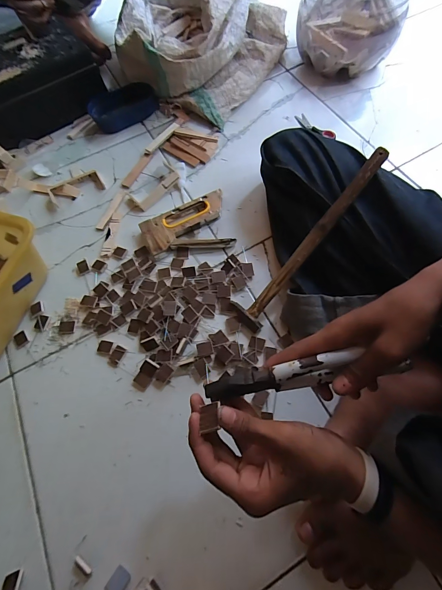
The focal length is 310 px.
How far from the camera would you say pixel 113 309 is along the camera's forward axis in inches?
21.09

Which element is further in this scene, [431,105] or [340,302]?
[431,105]

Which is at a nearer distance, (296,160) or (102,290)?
(296,160)

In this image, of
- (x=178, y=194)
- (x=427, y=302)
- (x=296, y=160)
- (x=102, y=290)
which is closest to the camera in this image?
(x=427, y=302)

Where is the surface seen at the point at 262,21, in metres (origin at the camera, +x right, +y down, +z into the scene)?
(0.107, -0.705, 0.689)

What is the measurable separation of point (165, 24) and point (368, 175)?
0.769m

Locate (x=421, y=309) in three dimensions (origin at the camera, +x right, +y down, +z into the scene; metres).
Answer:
(0.174, 0.009, 0.260)

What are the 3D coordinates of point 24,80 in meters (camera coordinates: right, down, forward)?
(-0.405, -0.447, 0.595)

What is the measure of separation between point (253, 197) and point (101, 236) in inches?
12.21

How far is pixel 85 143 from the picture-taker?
26.86 inches

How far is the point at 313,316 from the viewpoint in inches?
17.76

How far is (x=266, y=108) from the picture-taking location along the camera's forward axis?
678 millimetres

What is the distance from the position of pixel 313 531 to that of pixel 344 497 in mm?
153

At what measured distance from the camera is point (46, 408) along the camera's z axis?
0.501 m

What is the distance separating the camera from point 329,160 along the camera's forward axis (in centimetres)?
44.0

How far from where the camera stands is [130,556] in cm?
42.7

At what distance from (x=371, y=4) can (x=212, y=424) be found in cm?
79.7

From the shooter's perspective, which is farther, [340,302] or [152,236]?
[152,236]

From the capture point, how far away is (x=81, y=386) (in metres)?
0.507

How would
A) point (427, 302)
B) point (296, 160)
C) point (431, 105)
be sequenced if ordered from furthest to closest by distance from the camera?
point (431, 105), point (296, 160), point (427, 302)

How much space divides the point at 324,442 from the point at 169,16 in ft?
3.435

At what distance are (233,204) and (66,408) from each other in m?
0.444

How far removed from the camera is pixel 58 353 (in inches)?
20.78
